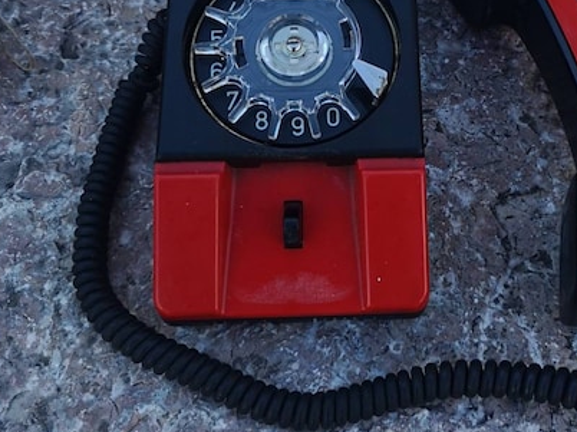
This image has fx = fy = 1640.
How far does the camera sit from the spot at pixel (237, 92)? Use centimetres. Answer: Its depth is about 76.3 cm.
Measure how far the numbered dial plate near (293, 53) and the spot at pixel (475, 46) are from each other. Use centimetres. Answer: 13.0 cm or so.
quick q: the coiled telephone cord near (271, 395) under 150 cm from the cam? (yes/no) Answer: Yes.
What distance separates the numbered dial plate near (293, 53) from the camera? Use centimetres. Answer: Roughly 76.7 cm from the viewpoint.
Find the depth of the red plastic phone casing near (330, 194). Use centimetres. Answer: Maybe 75.0 cm.
